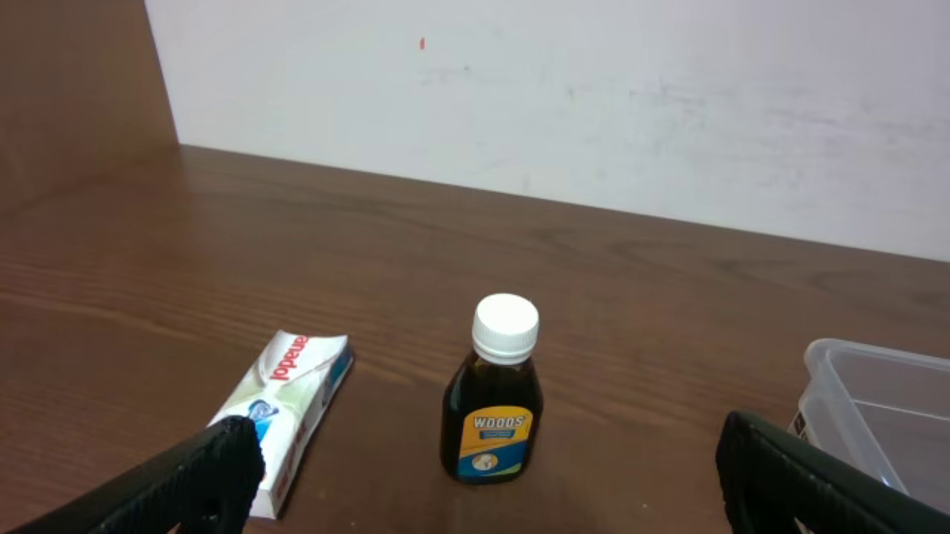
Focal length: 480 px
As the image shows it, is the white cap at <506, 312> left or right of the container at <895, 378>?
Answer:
Left.
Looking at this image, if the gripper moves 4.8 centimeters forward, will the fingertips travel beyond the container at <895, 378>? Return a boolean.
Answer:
False
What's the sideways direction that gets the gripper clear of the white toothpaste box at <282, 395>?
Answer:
Right.
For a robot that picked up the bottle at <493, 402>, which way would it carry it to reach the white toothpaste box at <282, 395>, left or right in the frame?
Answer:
Left.
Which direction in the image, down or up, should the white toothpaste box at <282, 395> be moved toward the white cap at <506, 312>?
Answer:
Up.
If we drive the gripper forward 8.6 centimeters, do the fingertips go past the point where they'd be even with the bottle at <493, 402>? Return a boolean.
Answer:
False
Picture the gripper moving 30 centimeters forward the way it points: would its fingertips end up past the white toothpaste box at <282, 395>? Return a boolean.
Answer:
True
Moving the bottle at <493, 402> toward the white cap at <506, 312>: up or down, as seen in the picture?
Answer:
Up.
